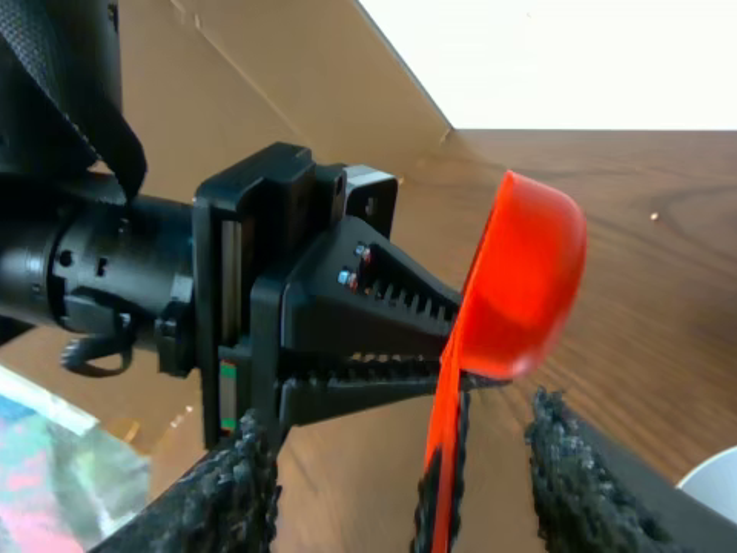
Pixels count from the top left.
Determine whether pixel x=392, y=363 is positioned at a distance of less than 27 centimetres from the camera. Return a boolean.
True
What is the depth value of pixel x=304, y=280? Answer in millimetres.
142 millimetres
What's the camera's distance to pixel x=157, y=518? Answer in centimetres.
6.7 centimetres
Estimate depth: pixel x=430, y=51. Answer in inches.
29.9 inches
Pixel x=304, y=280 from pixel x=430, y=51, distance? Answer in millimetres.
716 millimetres
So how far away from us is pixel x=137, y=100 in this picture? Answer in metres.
0.759 metres
